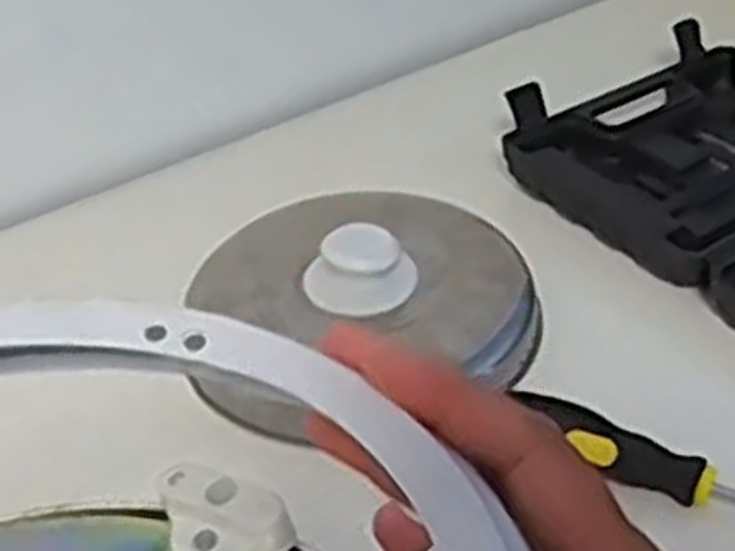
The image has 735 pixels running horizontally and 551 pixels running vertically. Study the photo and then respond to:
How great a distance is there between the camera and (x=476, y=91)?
83.8 cm

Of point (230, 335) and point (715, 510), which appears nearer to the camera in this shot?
point (230, 335)

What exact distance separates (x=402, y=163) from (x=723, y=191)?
0.796ft

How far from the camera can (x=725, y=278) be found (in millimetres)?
615

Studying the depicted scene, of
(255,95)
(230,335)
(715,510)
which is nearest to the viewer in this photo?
(230,335)

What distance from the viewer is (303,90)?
1.402 m

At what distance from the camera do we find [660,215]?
2.199 ft

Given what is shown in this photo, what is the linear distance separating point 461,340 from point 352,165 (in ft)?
1.058

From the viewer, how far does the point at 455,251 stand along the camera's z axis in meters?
0.645

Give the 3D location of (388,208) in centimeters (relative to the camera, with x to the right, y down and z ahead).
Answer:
(1.2, -3.7, 66.6)

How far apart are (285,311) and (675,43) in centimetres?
38.2

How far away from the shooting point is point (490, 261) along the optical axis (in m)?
0.641

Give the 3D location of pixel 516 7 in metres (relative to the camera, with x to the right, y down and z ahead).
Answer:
(0.169, -0.304, 1.346)

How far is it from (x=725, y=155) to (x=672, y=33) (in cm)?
12.1

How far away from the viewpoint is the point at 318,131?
3.065ft

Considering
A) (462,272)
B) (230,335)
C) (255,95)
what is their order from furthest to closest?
(255,95), (462,272), (230,335)

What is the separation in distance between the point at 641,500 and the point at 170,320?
322mm

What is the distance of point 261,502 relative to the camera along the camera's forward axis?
1.005ft

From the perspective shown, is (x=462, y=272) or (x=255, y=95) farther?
(x=255, y=95)

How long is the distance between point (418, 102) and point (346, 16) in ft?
1.684

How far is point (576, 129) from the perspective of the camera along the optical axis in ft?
2.459

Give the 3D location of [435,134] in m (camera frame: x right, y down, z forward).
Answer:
(0.048, -0.099, 0.843)
